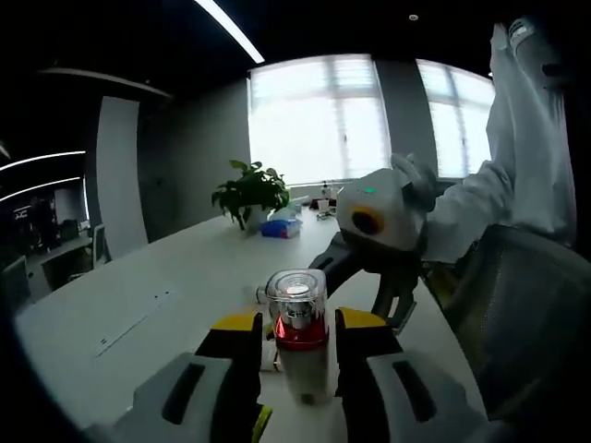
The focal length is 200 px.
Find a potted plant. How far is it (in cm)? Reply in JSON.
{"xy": [257, 193], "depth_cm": 89.5}
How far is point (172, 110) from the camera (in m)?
2.53
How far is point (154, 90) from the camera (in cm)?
185.7
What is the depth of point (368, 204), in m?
0.13
